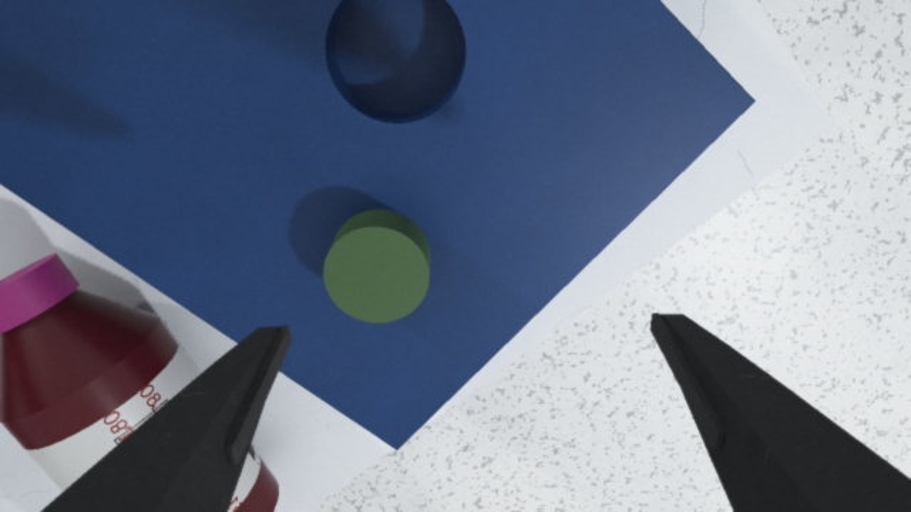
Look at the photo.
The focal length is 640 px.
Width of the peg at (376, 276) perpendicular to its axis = 30 mm
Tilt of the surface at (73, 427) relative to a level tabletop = 14 degrees
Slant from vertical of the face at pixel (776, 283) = 90 degrees
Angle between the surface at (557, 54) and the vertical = 90 degrees
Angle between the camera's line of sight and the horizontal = 68 degrees
